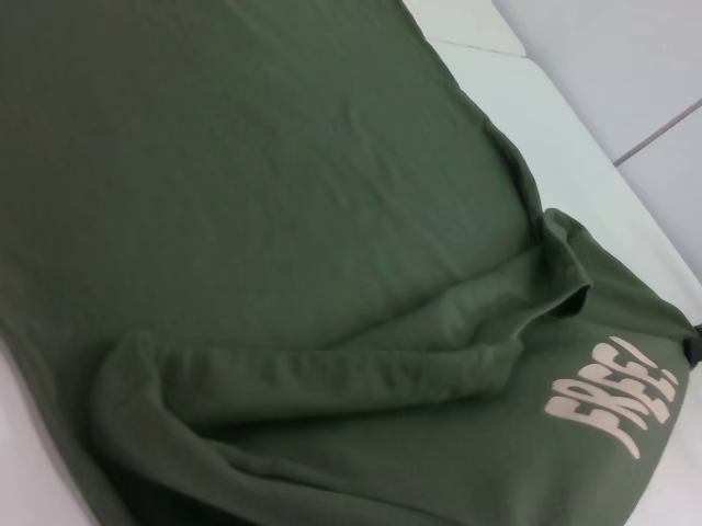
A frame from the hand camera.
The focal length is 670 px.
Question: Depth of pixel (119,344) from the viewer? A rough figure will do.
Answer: About 27 centimeters.

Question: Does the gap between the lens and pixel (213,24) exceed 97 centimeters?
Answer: Nope.

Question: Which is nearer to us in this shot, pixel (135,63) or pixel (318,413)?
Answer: Pixel (318,413).

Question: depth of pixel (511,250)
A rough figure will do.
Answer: About 53 centimeters.

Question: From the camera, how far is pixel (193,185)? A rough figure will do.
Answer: About 35 centimeters.

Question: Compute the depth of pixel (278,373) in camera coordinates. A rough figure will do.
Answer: About 31 centimeters.

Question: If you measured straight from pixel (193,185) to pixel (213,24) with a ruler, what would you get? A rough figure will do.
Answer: About 15 centimeters.

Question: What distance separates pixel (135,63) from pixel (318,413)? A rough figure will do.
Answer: About 22 centimeters.

